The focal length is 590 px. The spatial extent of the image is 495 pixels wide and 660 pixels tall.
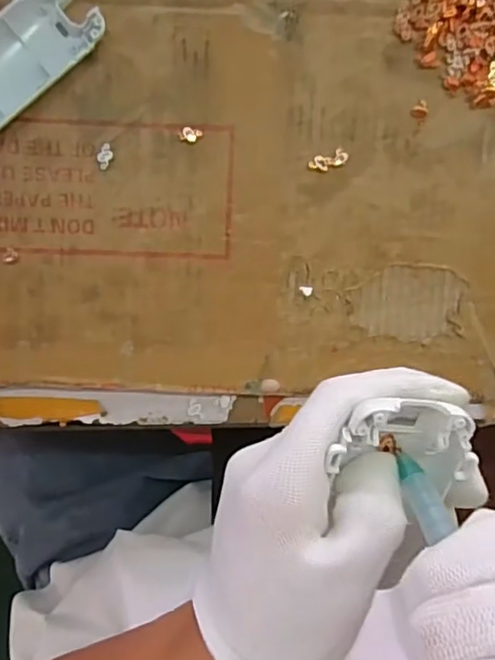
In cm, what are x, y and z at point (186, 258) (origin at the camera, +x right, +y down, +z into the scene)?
(-3.8, -4.3, 35.8)

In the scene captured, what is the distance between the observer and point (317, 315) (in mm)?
368

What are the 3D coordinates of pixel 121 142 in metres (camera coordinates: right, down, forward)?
(-0.075, -0.110, 0.348)

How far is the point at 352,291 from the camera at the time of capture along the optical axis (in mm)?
370

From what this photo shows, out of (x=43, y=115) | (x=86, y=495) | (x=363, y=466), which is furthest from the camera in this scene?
(x=86, y=495)

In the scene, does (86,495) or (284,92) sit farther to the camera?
(86,495)

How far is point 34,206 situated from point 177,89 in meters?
0.11

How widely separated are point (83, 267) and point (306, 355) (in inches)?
5.73

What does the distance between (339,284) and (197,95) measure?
140mm

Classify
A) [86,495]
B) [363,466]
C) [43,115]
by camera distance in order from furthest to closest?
[86,495], [43,115], [363,466]

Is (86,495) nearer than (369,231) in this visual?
No

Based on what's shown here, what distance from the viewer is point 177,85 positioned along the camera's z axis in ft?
1.15

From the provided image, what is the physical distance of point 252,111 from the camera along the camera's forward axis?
35.5 centimetres

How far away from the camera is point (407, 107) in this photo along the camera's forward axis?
1.188ft

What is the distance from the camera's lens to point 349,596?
0.643 ft

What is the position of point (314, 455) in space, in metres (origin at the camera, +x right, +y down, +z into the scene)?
(0.022, 0.043, 0.202)

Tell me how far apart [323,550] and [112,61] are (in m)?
0.29

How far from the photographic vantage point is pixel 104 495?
44.4 centimetres

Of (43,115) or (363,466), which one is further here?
(43,115)

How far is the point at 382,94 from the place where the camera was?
0.36 meters

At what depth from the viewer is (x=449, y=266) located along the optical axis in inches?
14.69

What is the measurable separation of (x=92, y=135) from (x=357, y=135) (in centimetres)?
15.7

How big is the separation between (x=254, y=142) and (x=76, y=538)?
1.063ft
